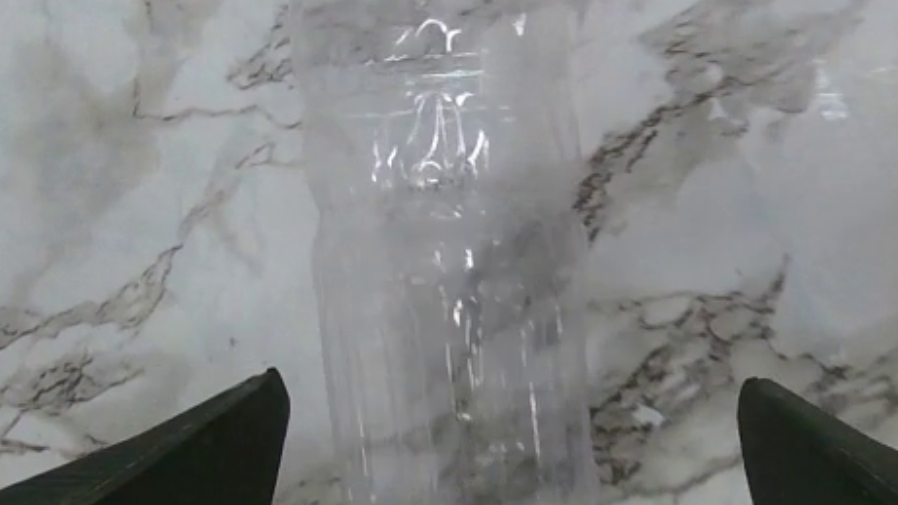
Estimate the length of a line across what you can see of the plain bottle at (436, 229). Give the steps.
Physical size ~ 7.5 cm
Endpoints: (316, 237), (575, 220)
Apparent size = sqrt((575 - 316)**2 + (237 - 220)**2) = 260 px
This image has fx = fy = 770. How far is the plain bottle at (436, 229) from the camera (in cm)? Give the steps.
Depth = focal length * physical size / apparent size = 770 * 7.5 / 260 = 22.2 cm
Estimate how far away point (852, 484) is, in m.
0.095
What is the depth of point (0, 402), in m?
0.242
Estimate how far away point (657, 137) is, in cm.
20.7
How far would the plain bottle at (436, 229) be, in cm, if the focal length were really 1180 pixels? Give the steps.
Depth = focal length * physical size / apparent size = 1180 * 7.5 / 260 = 34.0 cm
